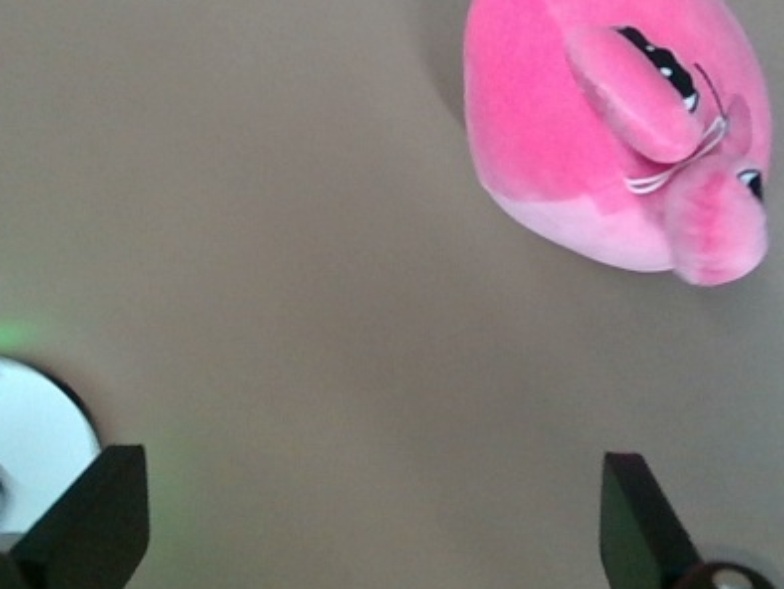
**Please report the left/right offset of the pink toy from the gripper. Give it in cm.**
The arm's lateral step to align the jaws with the pink toy is 8.0 centimetres to the right.

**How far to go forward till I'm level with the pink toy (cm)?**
Measured along the approach axis, the fingertips are short of the pink toy by 11.8 centimetres.

